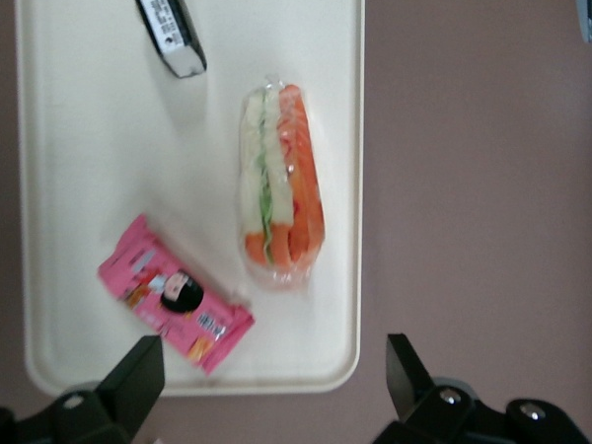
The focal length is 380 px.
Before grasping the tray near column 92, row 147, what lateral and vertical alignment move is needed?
Left 15.9 cm and up 8.2 cm
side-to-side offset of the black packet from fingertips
Left 8.0 cm
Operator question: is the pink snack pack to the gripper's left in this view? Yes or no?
Yes
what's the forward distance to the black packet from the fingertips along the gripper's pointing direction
About 11.5 cm
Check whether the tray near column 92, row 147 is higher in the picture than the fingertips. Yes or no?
Yes
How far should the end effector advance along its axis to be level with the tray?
About 15.8 cm
